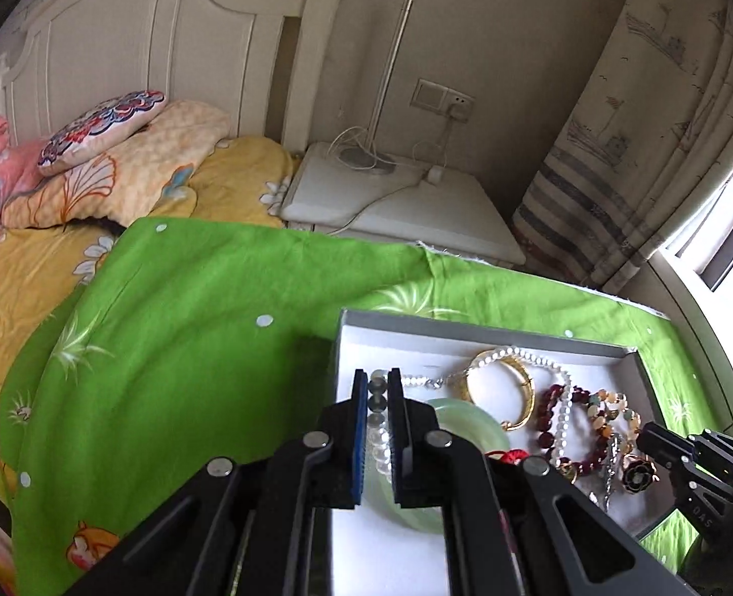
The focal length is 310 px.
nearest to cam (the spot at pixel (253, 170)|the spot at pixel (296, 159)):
The spot at pixel (253, 170)
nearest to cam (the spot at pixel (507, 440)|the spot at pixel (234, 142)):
The spot at pixel (507, 440)
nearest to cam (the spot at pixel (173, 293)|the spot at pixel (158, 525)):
The spot at pixel (158, 525)
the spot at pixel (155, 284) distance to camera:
19.1 centimeters
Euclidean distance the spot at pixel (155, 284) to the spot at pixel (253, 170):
52.3 centimeters
